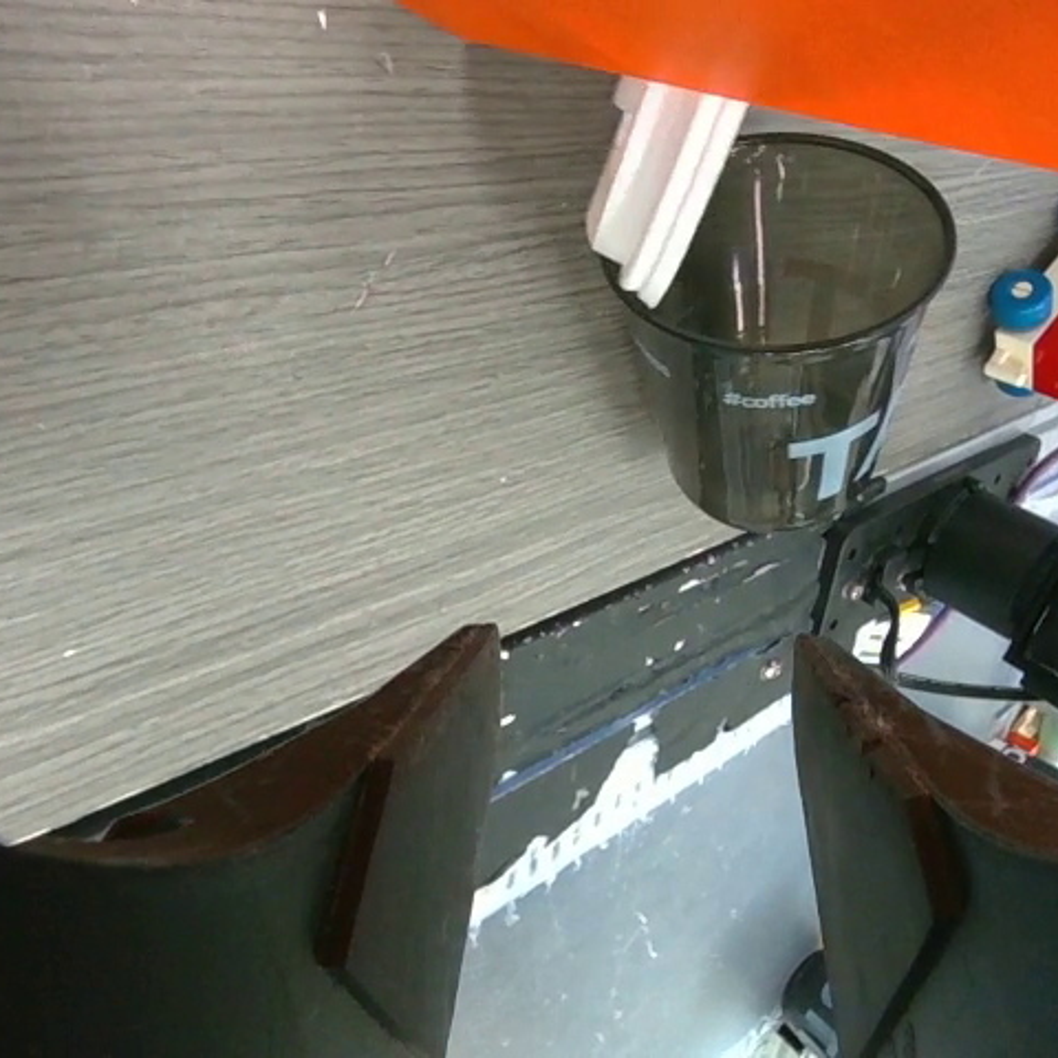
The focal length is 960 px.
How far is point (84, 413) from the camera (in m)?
0.18
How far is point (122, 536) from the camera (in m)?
0.20
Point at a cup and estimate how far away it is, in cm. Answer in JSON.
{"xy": [794, 364], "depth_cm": 22.4}
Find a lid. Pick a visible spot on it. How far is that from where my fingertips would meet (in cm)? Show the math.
Where the fingertips would meet: at (642, 649), depth ≈ 14.9 cm
Lid: at (662, 188), depth ≈ 18.6 cm
Forward = object depth - fingertip depth = 18.6 - 14.9 = 3.7 cm
Right of the fingertips ≈ 0.3 cm
Down from the fingertips ≈ -8.5 cm
Straight-line distance = √(forward² + right² + down²) = √(3.7² + 0.3² + (-8.5)²) = 9.3 cm
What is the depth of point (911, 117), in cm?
13.2
